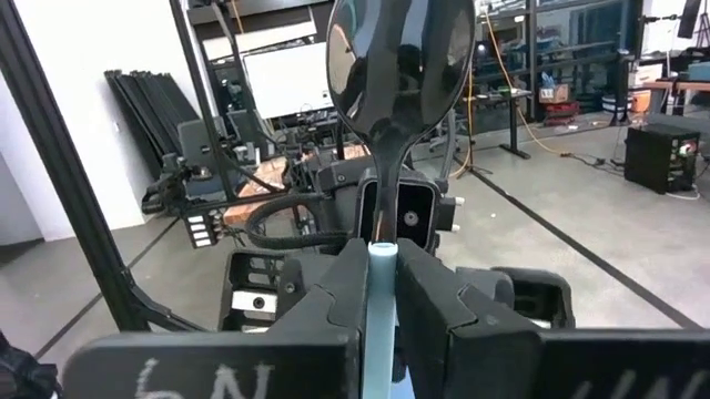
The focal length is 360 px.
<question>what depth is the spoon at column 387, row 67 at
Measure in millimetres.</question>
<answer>95 millimetres</answer>
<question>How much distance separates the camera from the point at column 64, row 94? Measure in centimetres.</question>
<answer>377.3 centimetres</answer>
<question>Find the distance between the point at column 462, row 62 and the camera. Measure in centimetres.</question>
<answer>9.6 centimetres</answer>
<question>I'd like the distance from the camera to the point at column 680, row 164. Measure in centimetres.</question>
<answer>282.3 centimetres</answer>
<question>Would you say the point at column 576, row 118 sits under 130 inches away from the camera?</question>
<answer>no</answer>
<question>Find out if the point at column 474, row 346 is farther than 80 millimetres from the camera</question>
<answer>no</answer>
